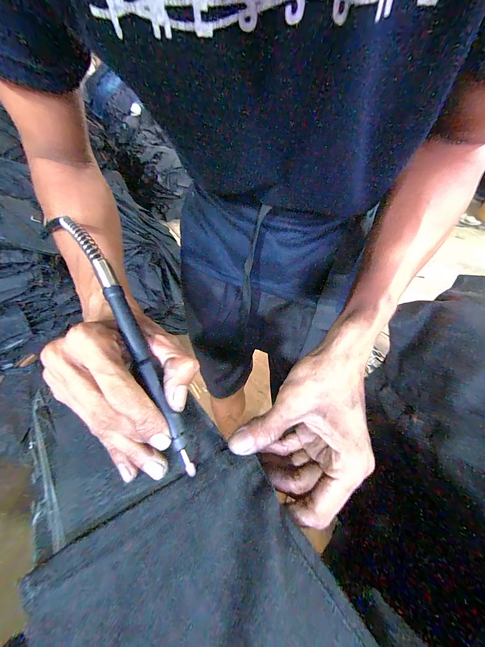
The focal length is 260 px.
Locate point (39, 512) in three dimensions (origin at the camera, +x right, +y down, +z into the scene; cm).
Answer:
(-13.6, 12.7, 17.2)

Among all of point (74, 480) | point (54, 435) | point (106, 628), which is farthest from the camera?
point (54, 435)

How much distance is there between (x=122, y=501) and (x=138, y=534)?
0.082 feet

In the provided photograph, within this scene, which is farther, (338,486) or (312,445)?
(312,445)

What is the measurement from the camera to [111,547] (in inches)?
6.11

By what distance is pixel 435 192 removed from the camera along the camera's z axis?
234mm

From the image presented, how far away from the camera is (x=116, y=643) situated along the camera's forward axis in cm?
13.2

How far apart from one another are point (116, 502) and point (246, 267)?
0.317 m

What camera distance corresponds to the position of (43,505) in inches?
6.90

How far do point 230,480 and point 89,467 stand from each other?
105mm

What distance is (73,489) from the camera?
18.1 centimetres

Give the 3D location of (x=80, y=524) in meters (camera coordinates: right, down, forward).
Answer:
(-0.105, 0.130, 0.167)

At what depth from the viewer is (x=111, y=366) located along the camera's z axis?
0.535ft

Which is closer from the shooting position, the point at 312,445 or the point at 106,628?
the point at 106,628

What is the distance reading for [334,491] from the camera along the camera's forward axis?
17.3 centimetres

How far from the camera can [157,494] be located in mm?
175

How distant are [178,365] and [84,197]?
24.9cm

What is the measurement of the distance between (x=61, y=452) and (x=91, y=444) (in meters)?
0.022

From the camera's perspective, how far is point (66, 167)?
0.967ft

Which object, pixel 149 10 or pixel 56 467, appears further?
pixel 56 467

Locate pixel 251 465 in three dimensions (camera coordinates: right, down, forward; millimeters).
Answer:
(7, 105, 191)

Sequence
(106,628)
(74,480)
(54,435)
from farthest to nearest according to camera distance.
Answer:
1. (54,435)
2. (74,480)
3. (106,628)

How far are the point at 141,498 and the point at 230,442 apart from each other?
0.070 meters
